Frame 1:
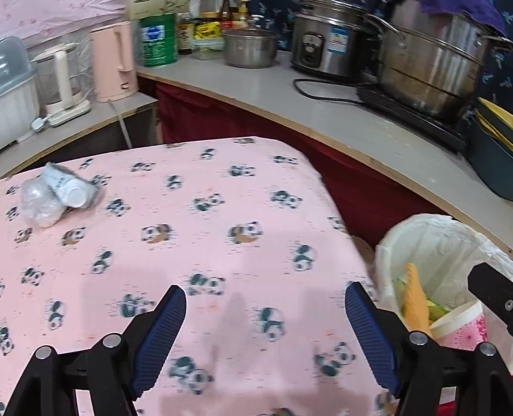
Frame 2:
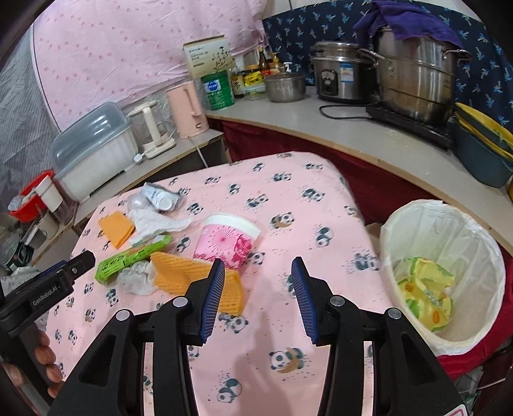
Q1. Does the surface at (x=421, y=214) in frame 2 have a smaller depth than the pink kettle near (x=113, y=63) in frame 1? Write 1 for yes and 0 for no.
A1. 1

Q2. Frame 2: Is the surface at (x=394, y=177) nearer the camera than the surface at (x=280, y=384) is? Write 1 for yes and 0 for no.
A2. 0

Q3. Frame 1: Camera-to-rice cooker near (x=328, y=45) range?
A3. 61.7 cm

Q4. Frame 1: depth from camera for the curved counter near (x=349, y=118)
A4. 49.0 cm

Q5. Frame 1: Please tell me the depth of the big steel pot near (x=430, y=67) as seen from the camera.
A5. 40.1 cm

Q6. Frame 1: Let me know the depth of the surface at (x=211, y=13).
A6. 90.2 cm

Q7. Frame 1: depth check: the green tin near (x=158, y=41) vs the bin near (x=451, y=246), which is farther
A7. the green tin

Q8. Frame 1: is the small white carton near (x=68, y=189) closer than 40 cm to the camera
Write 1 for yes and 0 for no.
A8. 1

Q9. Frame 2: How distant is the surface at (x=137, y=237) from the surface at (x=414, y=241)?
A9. 53.4 cm

